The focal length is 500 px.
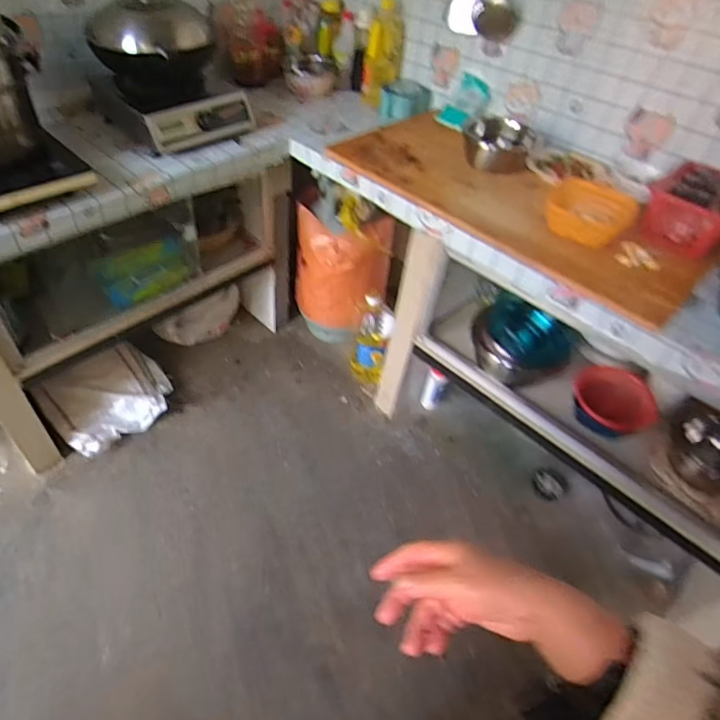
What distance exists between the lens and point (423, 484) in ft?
5.250

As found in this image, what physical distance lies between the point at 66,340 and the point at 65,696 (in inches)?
32.29

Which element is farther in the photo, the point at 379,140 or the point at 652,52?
the point at 379,140

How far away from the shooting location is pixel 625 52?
1.140 meters

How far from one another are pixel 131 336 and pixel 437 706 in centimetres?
142.7

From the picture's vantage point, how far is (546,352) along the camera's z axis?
140.8 centimetres

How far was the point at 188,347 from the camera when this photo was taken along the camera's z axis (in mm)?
1857

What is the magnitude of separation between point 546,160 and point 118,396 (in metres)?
1.449

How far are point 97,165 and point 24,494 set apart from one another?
3.180 feet

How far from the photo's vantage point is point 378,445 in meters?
1.682

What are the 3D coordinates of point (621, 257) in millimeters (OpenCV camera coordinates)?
(541, -218, 1056)

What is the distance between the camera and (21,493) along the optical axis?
1.422 meters

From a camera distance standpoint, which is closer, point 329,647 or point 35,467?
point 329,647

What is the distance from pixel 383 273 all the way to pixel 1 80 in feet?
3.961

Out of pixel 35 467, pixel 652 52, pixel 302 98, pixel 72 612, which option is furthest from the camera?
pixel 302 98

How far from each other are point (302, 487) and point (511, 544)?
62.7 centimetres

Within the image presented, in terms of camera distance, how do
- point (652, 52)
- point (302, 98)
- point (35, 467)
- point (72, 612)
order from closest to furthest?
point (652, 52) < point (72, 612) < point (35, 467) < point (302, 98)

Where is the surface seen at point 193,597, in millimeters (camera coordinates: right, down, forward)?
(-429, 599, 1300)

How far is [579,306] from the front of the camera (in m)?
1.009

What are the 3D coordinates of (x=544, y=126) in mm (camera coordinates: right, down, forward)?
(513, -659, 1376)

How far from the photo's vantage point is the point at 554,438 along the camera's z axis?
131.0cm

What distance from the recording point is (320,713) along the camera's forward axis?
3.785 feet

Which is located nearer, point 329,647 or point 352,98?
point 329,647
